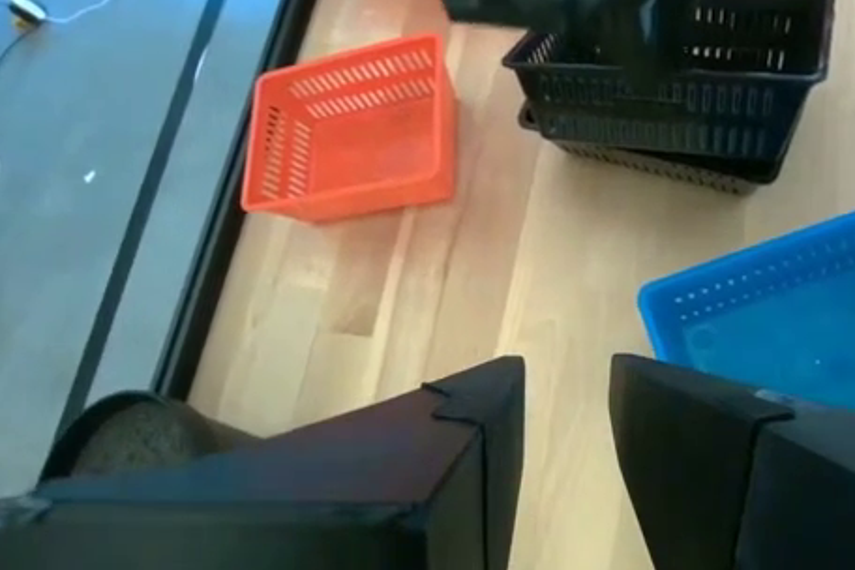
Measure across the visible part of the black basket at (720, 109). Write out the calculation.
True size ~ 14.8 cm
Opposite edges: (518, 75), (825, 75)
Size in pixels = 825 - 518 = 307 px
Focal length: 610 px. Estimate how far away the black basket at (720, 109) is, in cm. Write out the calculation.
Distance = focal length * true size / size in pixels = 610 * 14.8 / 307 = 29.4 cm
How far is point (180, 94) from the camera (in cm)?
205.7
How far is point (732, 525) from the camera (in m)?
0.066
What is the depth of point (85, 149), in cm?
213.3
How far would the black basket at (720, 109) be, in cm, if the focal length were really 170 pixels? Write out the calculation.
Distance = focal length * true size / size in pixels = 170 * 14.8 / 307 = 8.2 cm
